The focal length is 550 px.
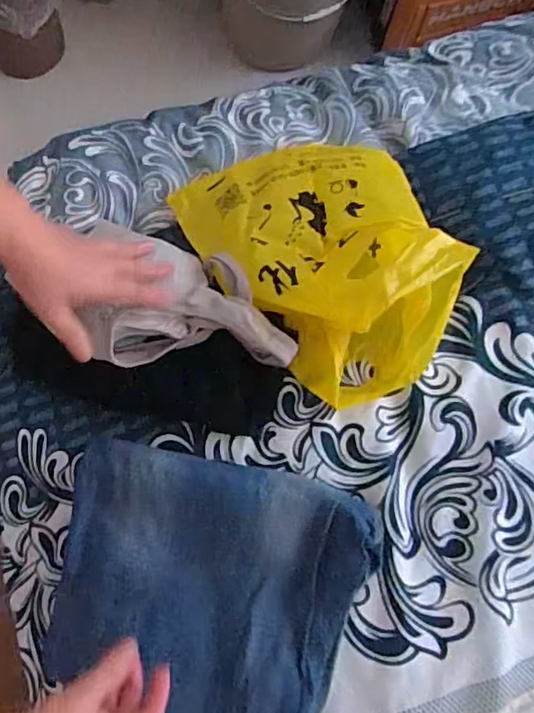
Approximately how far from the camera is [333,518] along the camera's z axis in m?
0.495

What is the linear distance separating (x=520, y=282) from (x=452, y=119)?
0.220 m

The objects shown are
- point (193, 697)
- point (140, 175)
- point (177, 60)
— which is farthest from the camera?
point (177, 60)

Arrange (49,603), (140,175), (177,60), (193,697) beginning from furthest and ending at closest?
(177,60) → (140,175) → (49,603) → (193,697)

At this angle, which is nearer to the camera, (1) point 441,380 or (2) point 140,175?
(1) point 441,380

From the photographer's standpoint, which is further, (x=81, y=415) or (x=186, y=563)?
(x=81, y=415)

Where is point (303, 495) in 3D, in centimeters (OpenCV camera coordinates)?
(2.8, 12.4, 50.6)

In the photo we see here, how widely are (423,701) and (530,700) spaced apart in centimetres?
9.0

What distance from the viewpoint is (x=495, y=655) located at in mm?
518

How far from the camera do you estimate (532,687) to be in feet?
1.698

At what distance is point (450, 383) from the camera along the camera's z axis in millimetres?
568

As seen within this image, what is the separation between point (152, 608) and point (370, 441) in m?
0.256

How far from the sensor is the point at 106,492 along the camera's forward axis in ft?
1.721

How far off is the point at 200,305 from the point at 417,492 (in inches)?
10.53

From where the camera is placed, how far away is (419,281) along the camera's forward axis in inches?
18.11

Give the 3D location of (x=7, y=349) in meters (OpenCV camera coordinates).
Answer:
(-0.283, -0.008, 0.564)

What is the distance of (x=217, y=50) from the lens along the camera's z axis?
1.568 meters

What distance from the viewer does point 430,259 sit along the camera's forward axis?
470mm

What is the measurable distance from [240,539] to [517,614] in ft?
0.820

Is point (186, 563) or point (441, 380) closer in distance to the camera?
point (186, 563)

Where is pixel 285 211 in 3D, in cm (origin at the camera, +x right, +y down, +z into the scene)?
(1.4, -14.4, 55.4)

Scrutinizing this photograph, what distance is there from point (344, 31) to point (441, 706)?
4.730 ft

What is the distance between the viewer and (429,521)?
1.774ft
